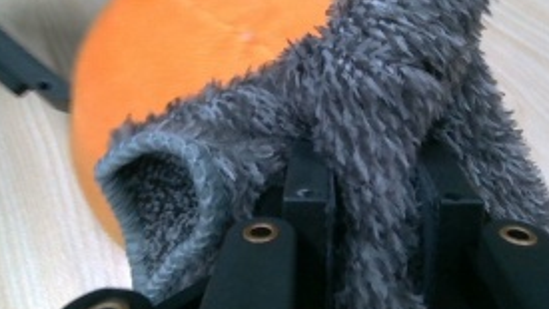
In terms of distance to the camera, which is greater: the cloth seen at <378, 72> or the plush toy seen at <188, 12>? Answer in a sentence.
In terms of distance to the camera, between the cloth seen at <378, 72> and the plush toy seen at <188, 12> the larger belongs to the plush toy.
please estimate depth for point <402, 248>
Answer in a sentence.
By my estimate, point <402, 248> is 7.7 centimetres from the camera.
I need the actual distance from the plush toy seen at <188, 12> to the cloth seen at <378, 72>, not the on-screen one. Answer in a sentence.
A string stretched from the plush toy seen at <188, 12> to the cloth seen at <378, 72> would measure 7.5 centimetres.
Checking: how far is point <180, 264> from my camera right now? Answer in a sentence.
From where the picture was taken, point <180, 264> is about 9.4 centimetres away.
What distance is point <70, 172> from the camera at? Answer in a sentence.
The photo places point <70, 172> at a depth of 21.9 centimetres.
